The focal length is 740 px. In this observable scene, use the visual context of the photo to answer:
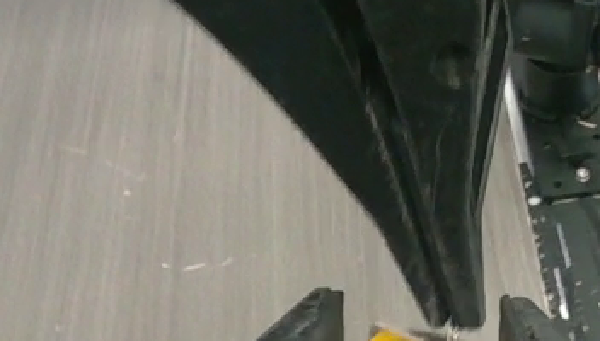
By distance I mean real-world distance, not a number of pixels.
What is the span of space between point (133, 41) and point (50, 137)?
0.421ft

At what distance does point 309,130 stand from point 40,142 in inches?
24.82

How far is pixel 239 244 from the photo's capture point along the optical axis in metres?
0.601

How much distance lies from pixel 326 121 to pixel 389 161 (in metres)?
0.015

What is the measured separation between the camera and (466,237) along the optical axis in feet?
0.508

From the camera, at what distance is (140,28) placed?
0.792 m

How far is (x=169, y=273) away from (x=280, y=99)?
1.591 ft

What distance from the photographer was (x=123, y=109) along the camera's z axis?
2.380 feet

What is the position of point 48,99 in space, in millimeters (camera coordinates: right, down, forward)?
(-234, -66, 758)

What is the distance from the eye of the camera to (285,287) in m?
0.567

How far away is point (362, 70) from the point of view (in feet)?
0.431

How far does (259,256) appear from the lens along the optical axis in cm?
59.0

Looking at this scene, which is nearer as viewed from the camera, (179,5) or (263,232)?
(179,5)

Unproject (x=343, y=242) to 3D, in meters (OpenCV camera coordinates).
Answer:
(0.035, 0.057, 0.578)

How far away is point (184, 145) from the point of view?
679mm

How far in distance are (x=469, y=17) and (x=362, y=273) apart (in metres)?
0.453

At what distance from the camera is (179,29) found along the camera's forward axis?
2.547 feet

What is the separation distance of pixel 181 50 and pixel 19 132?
0.167m

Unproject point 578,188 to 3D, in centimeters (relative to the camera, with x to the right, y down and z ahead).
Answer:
(21.5, 1.3, 54.4)
